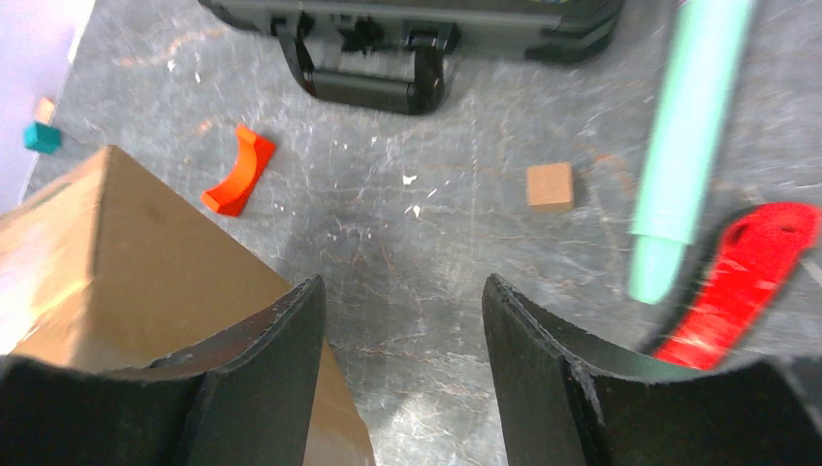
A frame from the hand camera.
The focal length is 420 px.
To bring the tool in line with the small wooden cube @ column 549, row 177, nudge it right.
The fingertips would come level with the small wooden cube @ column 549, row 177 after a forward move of 11 cm.
